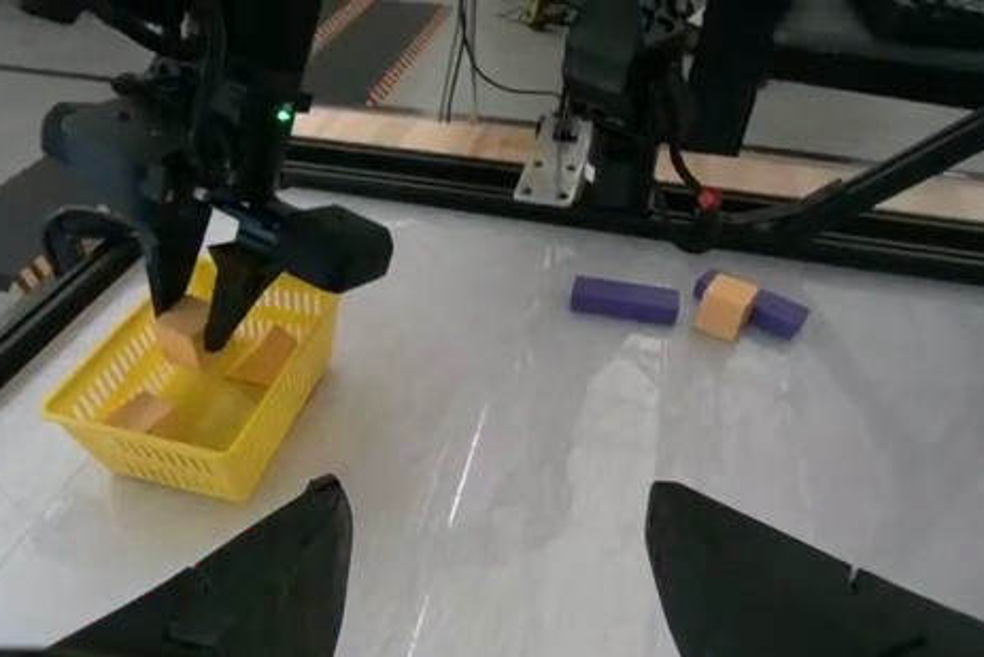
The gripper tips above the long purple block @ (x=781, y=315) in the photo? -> no
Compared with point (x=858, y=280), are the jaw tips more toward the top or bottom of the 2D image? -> bottom
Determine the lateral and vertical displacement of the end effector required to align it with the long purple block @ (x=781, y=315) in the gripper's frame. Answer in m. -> right 0.228, then down 0.060
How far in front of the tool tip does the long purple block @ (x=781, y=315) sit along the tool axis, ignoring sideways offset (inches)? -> 14.8
